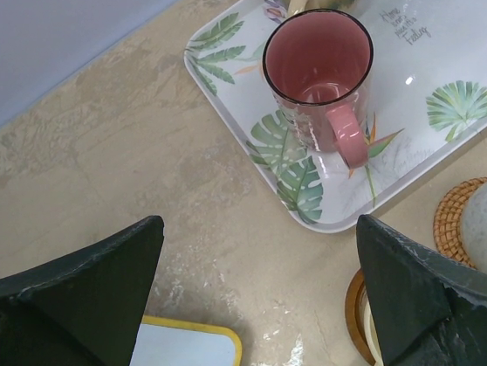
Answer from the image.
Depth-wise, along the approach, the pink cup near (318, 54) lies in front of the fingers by 20.9 cm.
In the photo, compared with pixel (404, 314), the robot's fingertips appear higher.
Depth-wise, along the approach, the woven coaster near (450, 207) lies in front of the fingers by 10.8 cm.
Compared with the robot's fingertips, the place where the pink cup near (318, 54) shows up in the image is higher.
